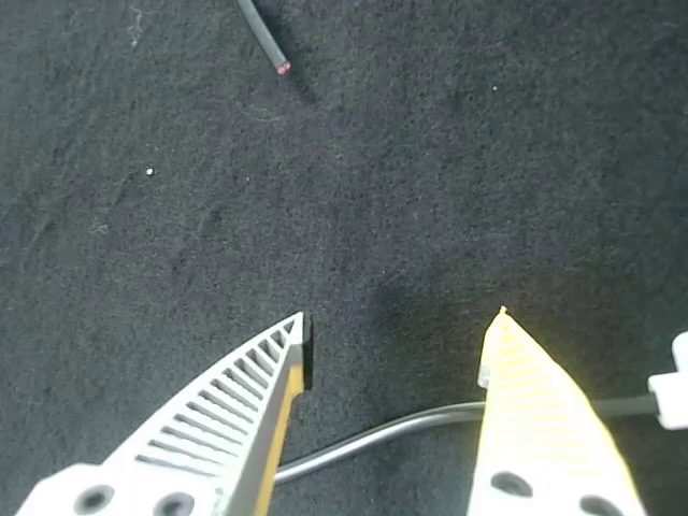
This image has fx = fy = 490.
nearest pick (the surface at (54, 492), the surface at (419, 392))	The surface at (54, 492)
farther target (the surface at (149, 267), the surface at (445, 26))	The surface at (149, 267)
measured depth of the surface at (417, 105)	14.1 cm
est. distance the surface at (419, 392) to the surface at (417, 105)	8.2 cm
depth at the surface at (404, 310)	14.0 cm
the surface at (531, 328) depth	13.1 cm
